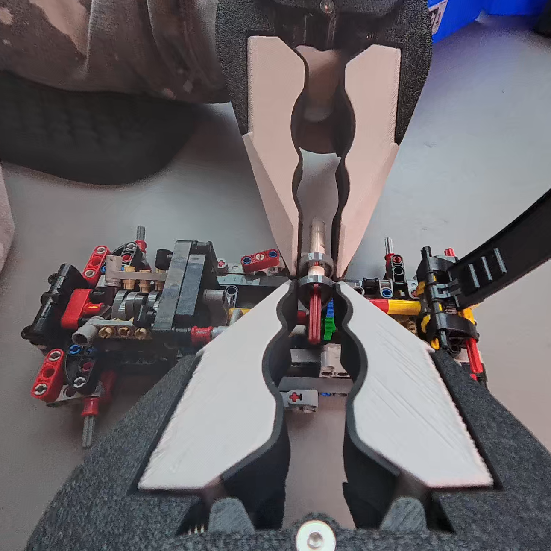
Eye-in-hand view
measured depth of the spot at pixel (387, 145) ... 0.154 m.
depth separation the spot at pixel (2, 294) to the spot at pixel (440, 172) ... 0.054 m.
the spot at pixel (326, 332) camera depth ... 0.158 m.
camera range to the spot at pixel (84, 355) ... 0.173 m.
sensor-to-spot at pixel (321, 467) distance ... 0.156 m.
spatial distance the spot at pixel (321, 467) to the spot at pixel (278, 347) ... 0.095 m.
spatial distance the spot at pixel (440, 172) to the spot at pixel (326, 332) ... 0.205 m.
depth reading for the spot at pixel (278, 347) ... 0.099 m.
